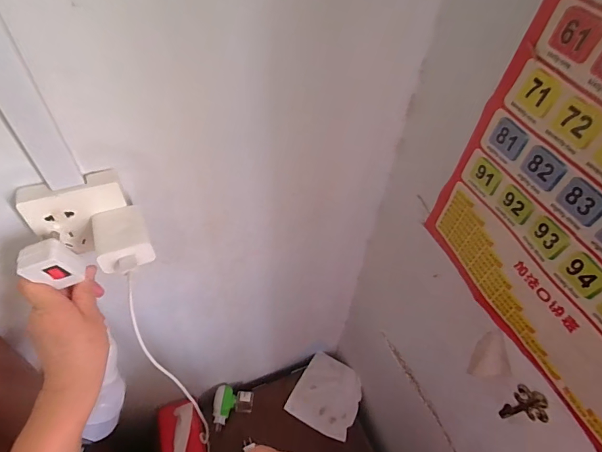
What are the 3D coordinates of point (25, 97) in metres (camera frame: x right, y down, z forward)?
(-0.210, -0.098, 0.288)

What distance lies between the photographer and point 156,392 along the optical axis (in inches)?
31.89

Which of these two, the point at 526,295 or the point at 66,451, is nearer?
the point at 66,451

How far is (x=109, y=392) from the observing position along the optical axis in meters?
0.471

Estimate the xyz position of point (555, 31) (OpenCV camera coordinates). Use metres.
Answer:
(0.194, -0.148, 0.288)

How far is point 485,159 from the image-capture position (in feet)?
1.236

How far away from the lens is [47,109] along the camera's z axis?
30.0 centimetres

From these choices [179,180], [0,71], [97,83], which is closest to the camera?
[0,71]

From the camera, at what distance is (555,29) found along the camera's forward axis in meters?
0.287

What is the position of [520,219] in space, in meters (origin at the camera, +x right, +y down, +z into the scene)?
(0.209, -0.007, 0.360)

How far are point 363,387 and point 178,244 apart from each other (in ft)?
1.946

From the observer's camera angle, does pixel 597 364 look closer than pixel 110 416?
Yes

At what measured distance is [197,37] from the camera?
0.337 metres

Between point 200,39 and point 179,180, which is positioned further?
point 179,180

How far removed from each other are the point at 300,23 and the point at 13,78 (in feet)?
0.822

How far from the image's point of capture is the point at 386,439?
796mm

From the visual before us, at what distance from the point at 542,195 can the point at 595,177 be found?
0.154ft

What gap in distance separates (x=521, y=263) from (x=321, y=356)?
0.659 meters

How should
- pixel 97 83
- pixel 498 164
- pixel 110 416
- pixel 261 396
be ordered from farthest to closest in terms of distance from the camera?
pixel 261 396 > pixel 110 416 > pixel 498 164 > pixel 97 83

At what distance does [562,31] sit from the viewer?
11.13 inches

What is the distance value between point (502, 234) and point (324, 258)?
315 mm

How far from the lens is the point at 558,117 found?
29.9 cm

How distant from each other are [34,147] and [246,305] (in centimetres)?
43.6
